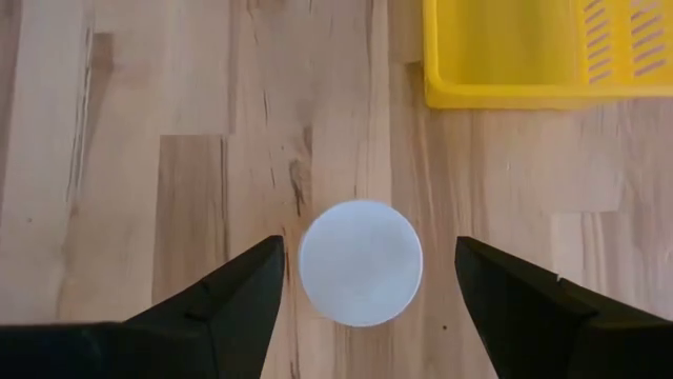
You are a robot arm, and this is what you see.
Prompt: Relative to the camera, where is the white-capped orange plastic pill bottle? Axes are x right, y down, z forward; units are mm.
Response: (7, 25, 120)

